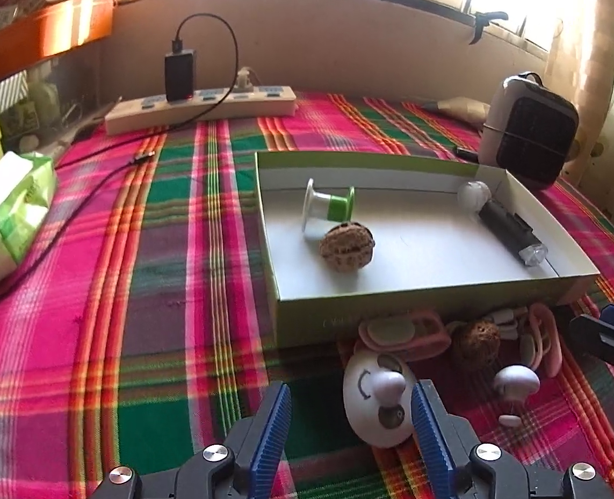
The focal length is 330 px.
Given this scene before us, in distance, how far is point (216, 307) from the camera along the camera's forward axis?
172mm

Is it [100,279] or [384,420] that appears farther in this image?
[100,279]

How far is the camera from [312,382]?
0.144 meters

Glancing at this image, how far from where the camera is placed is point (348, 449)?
0.120 meters

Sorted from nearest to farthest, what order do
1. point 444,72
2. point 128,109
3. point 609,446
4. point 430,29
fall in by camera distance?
point 609,446 < point 128,109 < point 430,29 < point 444,72

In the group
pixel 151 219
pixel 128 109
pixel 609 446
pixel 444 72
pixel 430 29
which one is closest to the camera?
pixel 609 446

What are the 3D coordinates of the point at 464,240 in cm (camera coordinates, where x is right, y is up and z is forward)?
(12.1, 1.0, 23.6)

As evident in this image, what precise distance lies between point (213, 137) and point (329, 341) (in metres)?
0.281

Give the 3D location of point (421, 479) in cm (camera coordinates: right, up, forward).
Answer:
(4.7, -9.6, 10.9)

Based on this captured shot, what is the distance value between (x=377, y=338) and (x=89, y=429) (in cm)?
14.3

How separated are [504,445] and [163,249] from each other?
229 mm

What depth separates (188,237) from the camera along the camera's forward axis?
21.4 centimetres

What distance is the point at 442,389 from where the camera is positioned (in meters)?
0.143

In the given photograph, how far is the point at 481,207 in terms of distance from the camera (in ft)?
0.845

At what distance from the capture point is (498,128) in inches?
12.33

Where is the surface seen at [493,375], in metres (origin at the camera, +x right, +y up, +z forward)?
(0.101, -0.066, 0.150)

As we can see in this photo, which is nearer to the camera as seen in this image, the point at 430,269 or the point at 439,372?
the point at 439,372

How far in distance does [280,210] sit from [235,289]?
0.257 feet

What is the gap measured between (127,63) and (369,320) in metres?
0.606

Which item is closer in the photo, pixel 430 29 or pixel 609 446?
pixel 609 446

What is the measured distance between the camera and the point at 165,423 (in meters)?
0.122

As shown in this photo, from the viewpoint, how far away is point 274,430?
0.090 metres

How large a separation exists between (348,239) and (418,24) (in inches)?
21.45
